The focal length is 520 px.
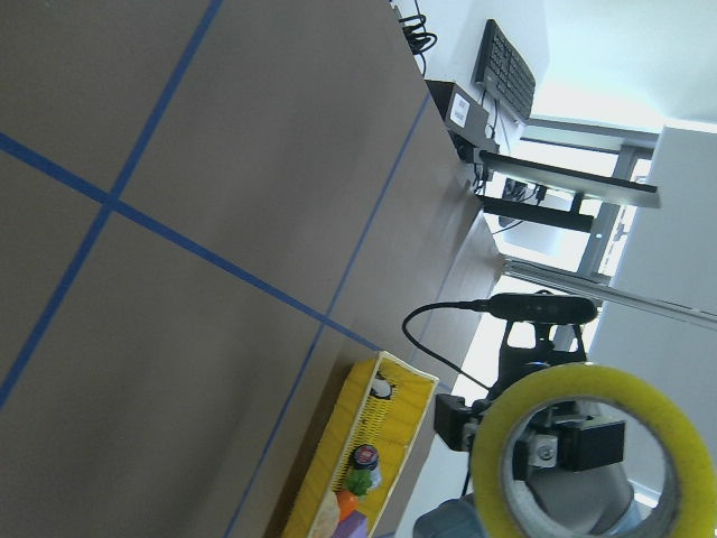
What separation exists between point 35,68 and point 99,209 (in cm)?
11.0

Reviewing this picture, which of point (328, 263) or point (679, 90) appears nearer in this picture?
point (328, 263)

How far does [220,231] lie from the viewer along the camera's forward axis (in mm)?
535

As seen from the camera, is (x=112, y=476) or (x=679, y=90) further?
(x=679, y=90)

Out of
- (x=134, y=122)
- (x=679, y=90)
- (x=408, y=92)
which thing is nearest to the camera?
(x=134, y=122)

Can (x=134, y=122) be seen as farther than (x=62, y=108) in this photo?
Yes

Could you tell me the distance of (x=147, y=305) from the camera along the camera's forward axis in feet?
1.580

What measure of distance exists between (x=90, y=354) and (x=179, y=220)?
0.141 meters

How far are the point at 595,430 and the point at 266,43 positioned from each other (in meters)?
0.448

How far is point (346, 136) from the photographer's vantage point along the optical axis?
0.674 m

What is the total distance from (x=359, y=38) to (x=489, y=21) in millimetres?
694

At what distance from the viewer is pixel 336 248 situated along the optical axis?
28.72 inches

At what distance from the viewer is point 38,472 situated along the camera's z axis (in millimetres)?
433

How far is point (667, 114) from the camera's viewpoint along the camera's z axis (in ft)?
8.479

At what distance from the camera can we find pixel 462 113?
1058 millimetres

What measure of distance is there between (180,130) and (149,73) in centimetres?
5.5

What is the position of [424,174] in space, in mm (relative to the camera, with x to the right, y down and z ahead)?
(113, -167, 895)

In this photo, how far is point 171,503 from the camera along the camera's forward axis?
1.925 ft

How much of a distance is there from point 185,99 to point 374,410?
70.6 centimetres

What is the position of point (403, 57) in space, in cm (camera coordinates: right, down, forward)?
(6.4, -30.3, 73.7)

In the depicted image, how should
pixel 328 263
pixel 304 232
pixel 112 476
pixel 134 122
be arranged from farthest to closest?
pixel 328 263 → pixel 304 232 → pixel 112 476 → pixel 134 122

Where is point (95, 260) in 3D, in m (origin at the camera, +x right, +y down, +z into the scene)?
(-0.215, -0.009, 0.426)

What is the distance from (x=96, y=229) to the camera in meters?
0.419
